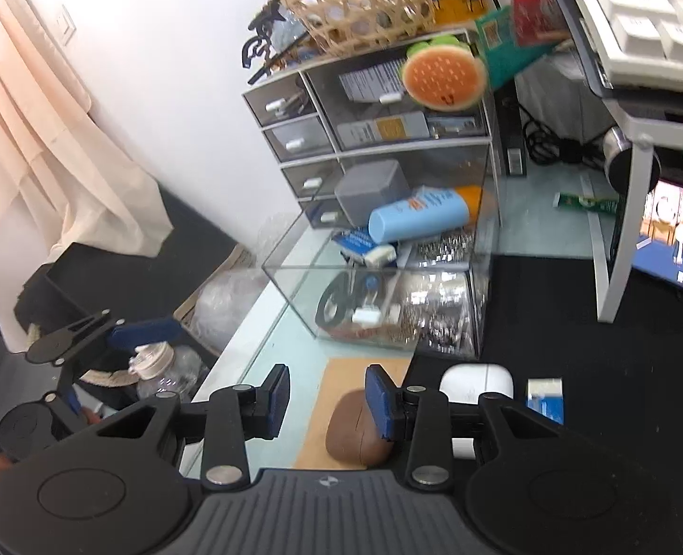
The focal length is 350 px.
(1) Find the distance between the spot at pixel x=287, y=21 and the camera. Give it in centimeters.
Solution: 27 centimeters
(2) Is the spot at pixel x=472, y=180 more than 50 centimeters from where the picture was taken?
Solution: no
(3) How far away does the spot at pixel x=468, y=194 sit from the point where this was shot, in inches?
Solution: 11 inches
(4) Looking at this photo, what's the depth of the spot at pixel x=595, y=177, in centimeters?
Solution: 30 centimeters
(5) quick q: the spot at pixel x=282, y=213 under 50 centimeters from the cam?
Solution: no
